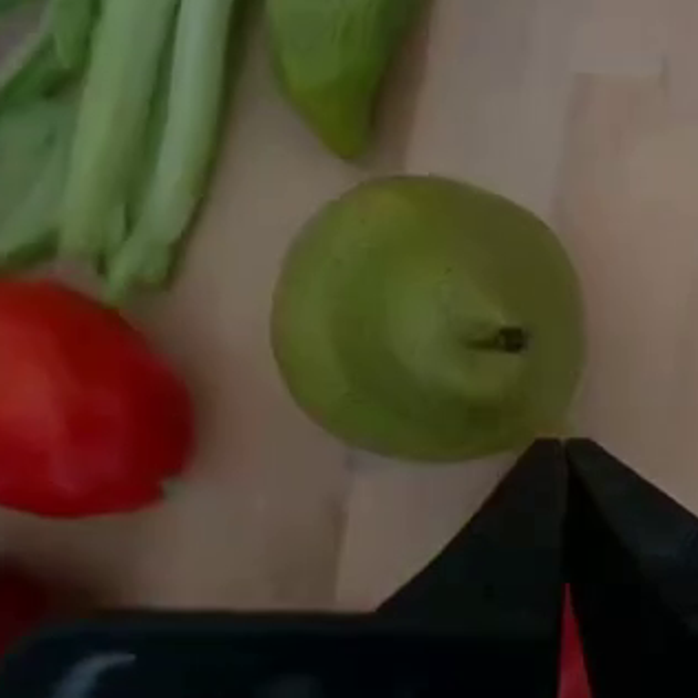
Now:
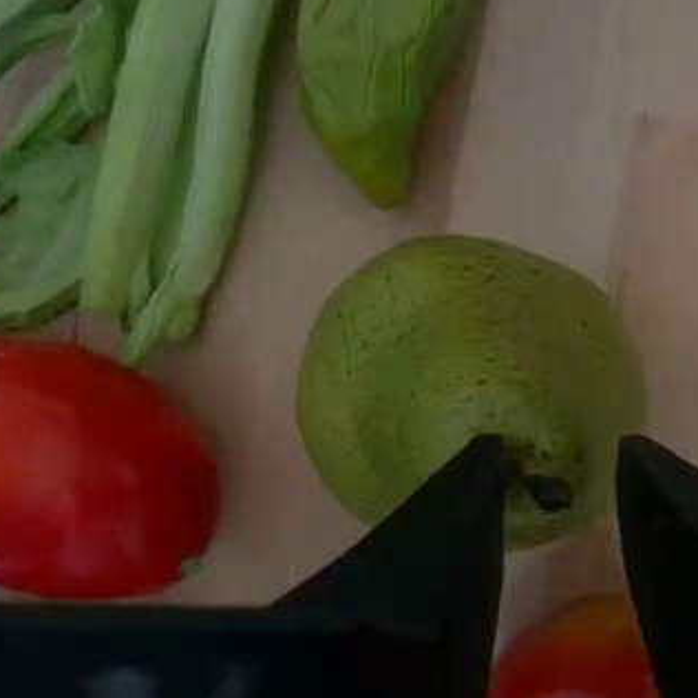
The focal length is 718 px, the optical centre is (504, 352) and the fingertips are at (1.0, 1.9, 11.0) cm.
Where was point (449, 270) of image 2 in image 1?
[413, 198]
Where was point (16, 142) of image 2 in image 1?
out of view
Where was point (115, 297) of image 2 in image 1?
[93, 240]
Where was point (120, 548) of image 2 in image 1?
[103, 469]
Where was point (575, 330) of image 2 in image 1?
[527, 254]
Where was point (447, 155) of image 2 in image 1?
[402, 115]
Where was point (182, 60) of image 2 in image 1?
[156, 18]
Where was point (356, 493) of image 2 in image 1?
[327, 402]
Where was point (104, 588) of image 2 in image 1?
[91, 505]
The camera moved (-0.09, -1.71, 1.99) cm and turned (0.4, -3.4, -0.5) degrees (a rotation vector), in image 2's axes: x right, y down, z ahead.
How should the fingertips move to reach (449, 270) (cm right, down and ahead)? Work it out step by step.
Match in image 1: (413, 198)
Lens distortion: small
Corrected for the turn = (413, 198) rotated by (-0.4, 3.4, 0.5) degrees = (457, 203)
Parallax in y = 203 - 270 = -67 px
Pixels from centre = 203 - 352 = -149 px
Depth = (focal length * move down - pixels from centre * move ahead) / parallax = (718 * (-1.71) - (-149) * 1.99) / (-67) = (-1227.78 - (-296.51)) / (-67) = -931.27 / (-67) = 13.9 cm
Right of the camera = (x - centre x) * depth / focal length = (449 - 504) * 13.9 / 718 = -1.1 cm
Down from the camera = (y - centre y) * depth / focal length = (270 - 352) * 13.9 / 718 = -1.6 cm
Offset = (right, down, depth) - fingertips = (-1.1, -1.6, 13.9) - (1.0, 1.9, 11.0) = (-2.1, -3.5, 2.9) cm
Between the fingers? no
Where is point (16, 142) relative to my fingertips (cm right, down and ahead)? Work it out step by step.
Match in image 1: out of view, so can't triangulate
Estimated depth ~ 20.2 cm
Right of the camera ~ -13.9 cm
Down from the camera ~ -6.0 cm
Offset = (right, down, depth) - fingertips = (-13.9, -6.0, 20.2) - (1.0, 1.9, 11.0) = (-14.9, -7.9, 9.2) cm
Between the fingers? no
